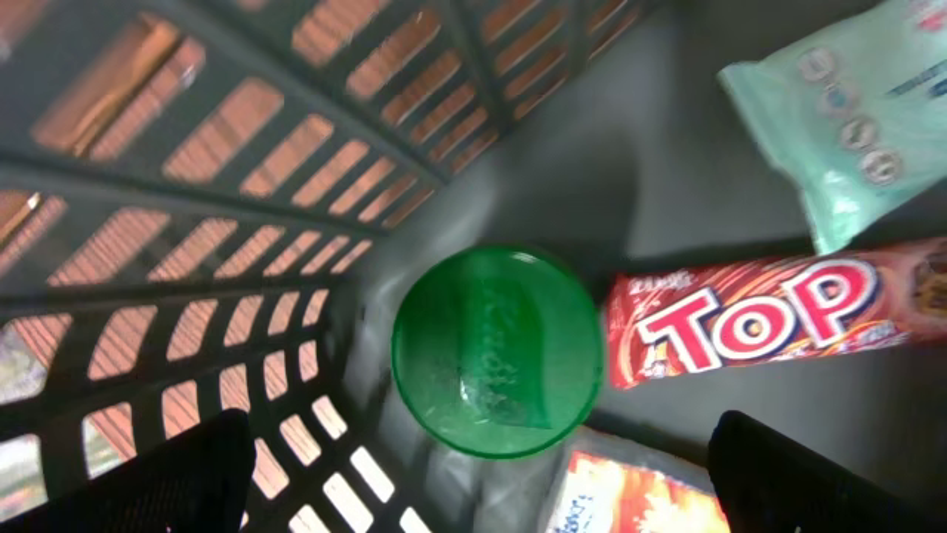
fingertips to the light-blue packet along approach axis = 0.125 m
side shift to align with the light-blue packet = 0.142 m right
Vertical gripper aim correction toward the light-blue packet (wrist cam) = up
